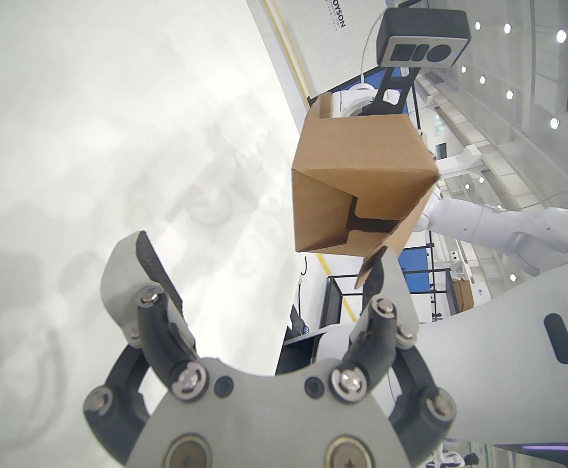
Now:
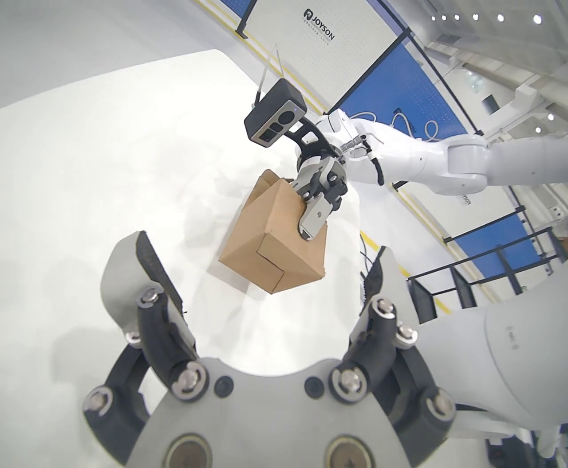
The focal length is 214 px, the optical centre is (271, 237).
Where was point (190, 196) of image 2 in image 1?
[148, 143]
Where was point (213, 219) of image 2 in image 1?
[172, 181]
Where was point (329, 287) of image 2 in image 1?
[272, 282]
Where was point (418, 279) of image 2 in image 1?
[336, 279]
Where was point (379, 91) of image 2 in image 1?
hidden
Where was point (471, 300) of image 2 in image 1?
hidden
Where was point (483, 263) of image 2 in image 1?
hidden
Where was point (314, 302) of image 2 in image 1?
[256, 296]
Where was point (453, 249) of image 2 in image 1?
hidden
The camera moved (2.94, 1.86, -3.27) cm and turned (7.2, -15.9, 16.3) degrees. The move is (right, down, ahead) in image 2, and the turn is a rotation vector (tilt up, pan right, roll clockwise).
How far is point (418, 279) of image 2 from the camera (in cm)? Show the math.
Match in image 1: (336, 279)
Lens distortion: small
Corrected for the turn = (336, 279) rotated by (-7.2, 15.9, -16.3) degrees = (427, 283)
Shift in x = 427 − 418 = 9 px, too small to triangulate
Depth ≈ 211.5 cm
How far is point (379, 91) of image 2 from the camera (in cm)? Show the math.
Match in image 1: hidden, so can't triangulate
Depth ≈ 237.9 cm
